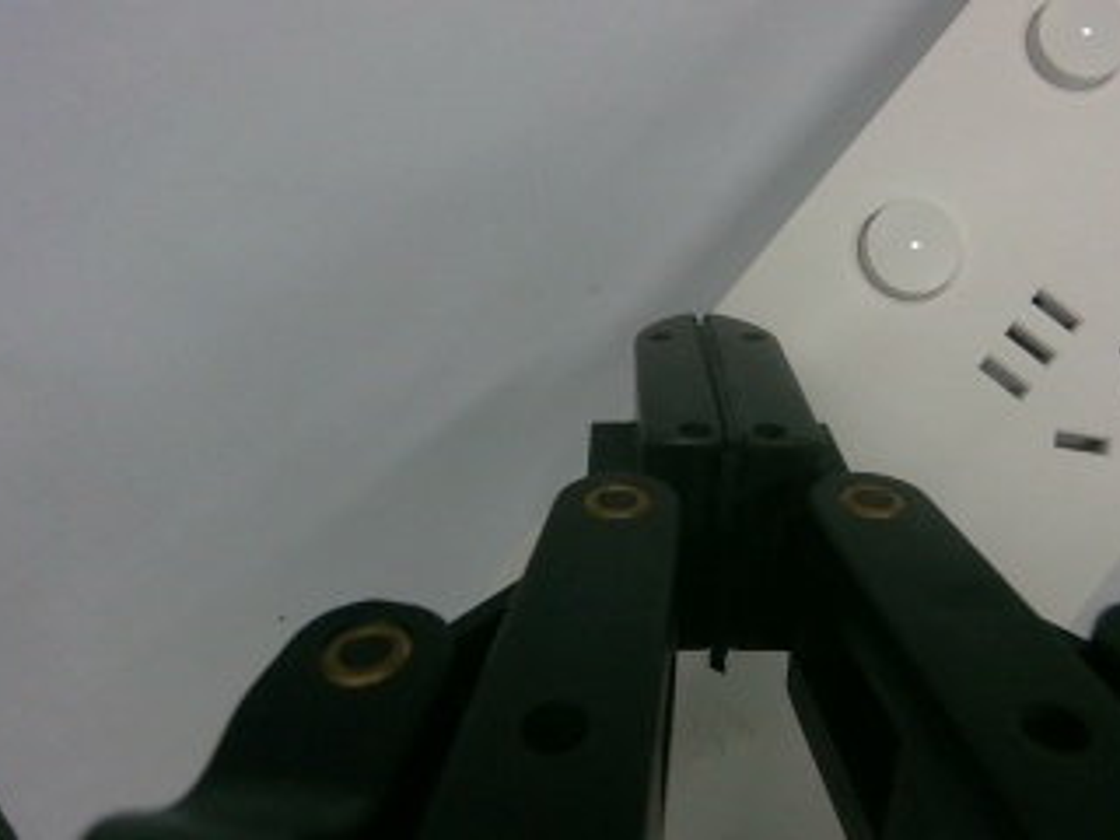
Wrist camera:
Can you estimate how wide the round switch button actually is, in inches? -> 0.6
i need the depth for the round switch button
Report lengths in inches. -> 4.4
